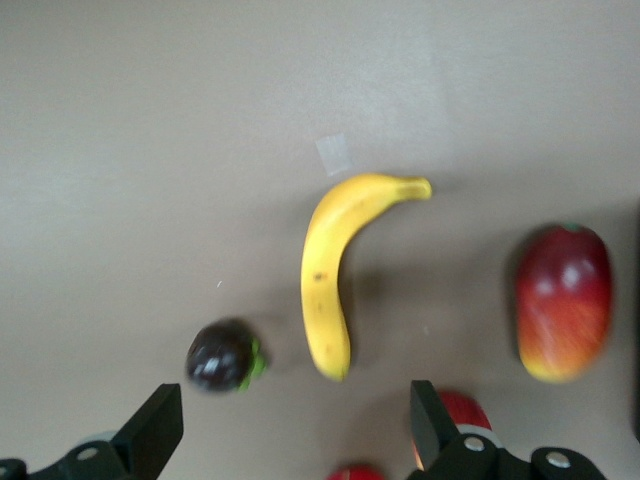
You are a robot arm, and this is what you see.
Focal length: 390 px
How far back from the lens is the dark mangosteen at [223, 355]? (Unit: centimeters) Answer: 33.2
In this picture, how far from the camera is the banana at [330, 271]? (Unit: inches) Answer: 12.1
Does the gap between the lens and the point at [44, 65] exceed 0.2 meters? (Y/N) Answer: Y.
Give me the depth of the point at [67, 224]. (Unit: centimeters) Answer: 38.0
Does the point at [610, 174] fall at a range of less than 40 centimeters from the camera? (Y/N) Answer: Y.
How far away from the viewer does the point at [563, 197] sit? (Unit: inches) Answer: 11.7
